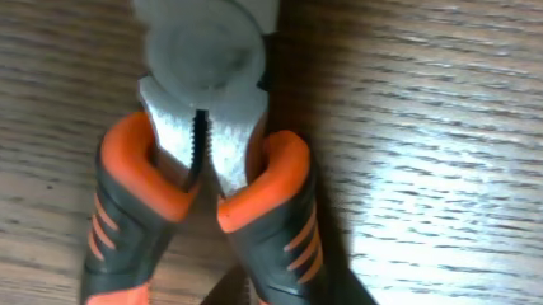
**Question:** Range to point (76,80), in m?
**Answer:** That's 0.074 metres.

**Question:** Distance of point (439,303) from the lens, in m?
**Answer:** It's about 0.099 metres away.

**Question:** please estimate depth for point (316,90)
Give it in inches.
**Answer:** Somewhere near 2.8 inches.

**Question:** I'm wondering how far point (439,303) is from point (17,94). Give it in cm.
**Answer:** Looks like 10.2 centimetres.

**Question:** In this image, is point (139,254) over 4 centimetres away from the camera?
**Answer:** yes

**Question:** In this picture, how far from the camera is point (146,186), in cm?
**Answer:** Around 6.9 centimetres.

